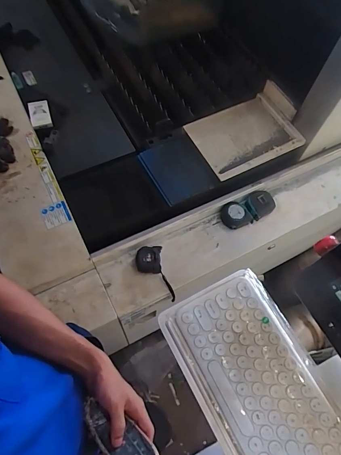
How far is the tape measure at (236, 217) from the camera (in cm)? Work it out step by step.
Edges: (221, 220), (247, 210)
Actual size ≈ 8.0 cm
Apparent size = √((247 - 221)² + (220 - 210)²) = 28 px
Focal length ≈ 320 px
Distance from the camera = focal length · actual size / apparent size = 320 · 8.0 / 28 = 91.4 cm
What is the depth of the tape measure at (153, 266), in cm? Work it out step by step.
Edges: (156, 246), (172, 302)
Actual size ≈ 15.0 cm
Apparent size = √((172 - 156)² + (302 - 246)²) = 58 px
Distance from the camera = focal length · actual size / apparent size = 320 · 15.0 / 58 = 82.8 cm
